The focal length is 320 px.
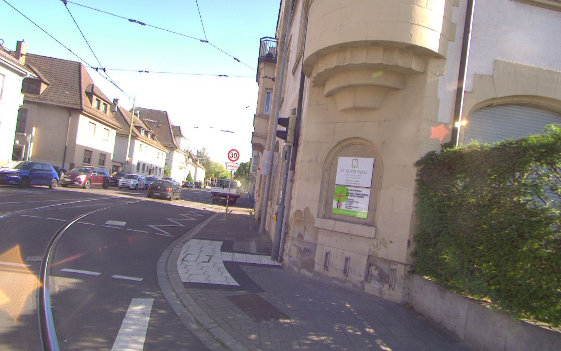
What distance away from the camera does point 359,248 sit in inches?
218

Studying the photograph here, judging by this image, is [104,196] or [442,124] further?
[104,196]

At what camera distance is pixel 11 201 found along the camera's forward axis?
429 inches

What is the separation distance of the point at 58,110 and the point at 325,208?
3547 cm

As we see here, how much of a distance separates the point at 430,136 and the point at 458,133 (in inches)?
15.7

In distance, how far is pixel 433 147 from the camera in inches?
202

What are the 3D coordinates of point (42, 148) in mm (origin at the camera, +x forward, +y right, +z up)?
(32051, -23709, 2584)

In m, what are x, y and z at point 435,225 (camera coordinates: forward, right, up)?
(4.48, 2.16, -0.67)

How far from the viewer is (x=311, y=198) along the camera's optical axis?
20.6ft

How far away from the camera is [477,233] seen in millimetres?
3736

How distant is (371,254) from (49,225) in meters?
7.45

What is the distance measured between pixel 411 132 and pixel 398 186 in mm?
855

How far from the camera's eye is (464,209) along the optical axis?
155 inches

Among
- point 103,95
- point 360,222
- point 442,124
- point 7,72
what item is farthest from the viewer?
point 103,95

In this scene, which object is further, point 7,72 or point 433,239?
point 7,72

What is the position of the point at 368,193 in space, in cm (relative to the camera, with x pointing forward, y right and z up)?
(572, 156, -30)

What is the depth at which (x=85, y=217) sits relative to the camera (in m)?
9.88

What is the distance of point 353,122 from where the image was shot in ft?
19.2

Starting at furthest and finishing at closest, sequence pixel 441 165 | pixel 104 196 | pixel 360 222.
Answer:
pixel 104 196 > pixel 360 222 > pixel 441 165

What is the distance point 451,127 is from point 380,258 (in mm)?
2318

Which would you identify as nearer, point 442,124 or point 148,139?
point 442,124

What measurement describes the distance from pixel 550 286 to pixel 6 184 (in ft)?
68.0

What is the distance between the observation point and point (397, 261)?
510 cm
